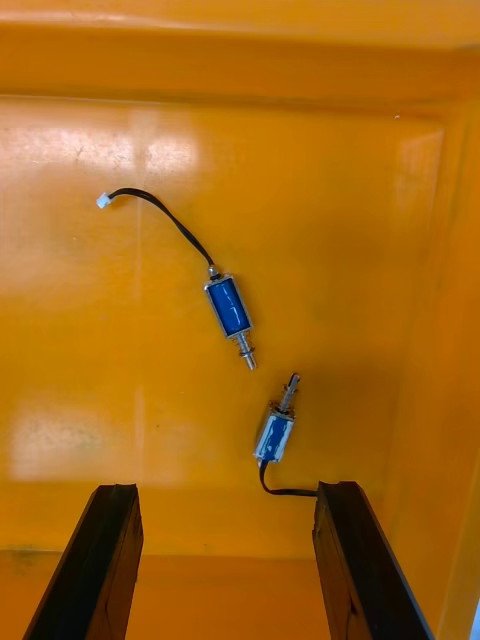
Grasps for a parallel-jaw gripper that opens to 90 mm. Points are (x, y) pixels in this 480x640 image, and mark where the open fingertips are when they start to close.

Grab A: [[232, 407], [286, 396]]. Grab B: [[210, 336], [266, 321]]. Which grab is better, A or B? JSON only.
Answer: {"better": "B", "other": "misses"}

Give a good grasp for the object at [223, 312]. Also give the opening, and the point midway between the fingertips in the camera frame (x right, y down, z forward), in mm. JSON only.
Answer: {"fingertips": [[205, 336], [270, 311]], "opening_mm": 38, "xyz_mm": [4, 7, 211]}

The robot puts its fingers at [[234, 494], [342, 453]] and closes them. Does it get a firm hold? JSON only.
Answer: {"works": false, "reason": "misses"}

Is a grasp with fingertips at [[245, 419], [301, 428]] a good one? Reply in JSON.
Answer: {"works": true}

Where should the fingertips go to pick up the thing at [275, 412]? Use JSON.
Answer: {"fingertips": [[247, 402], [309, 418]]}

